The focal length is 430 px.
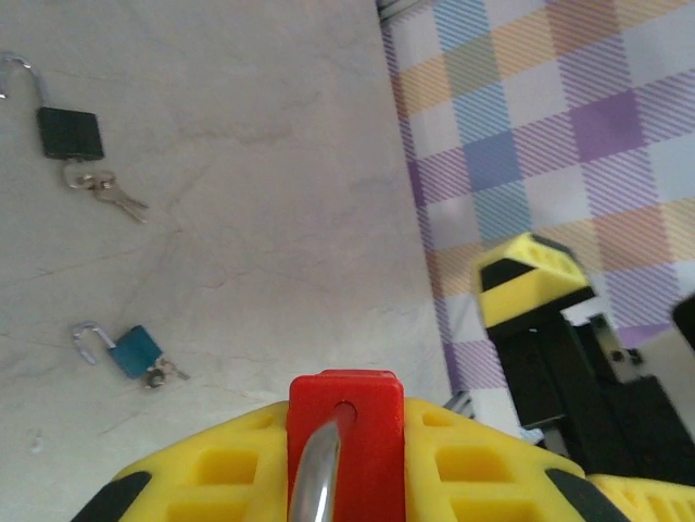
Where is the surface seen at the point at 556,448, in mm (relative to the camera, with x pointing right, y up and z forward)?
(110, -95, 215)

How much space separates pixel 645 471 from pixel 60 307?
0.31m

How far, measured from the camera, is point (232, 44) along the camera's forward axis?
1.349ft

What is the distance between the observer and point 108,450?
0.25m

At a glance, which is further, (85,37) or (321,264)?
(321,264)

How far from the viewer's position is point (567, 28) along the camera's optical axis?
2.193 ft

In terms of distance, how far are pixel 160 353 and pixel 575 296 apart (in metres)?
0.25

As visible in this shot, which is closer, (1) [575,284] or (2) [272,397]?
(1) [575,284]

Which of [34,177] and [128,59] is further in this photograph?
[128,59]

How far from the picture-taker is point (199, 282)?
328mm

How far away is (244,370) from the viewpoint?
0.35 meters

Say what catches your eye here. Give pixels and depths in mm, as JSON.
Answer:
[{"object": "small black padlock", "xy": [71, 133], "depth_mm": 256}, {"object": "small blue padlock", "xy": [136, 350], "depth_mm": 267}, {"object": "red padlock", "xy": [345, 430], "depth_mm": 73}]

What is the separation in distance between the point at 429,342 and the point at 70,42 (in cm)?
57.8

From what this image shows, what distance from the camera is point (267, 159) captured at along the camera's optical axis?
424 millimetres

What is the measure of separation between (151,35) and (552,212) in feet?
2.04

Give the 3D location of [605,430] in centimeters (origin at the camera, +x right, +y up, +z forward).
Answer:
(12.5, -7.9, 20.0)

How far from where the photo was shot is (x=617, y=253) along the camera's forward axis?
2.137 feet

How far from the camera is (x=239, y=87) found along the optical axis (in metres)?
0.41
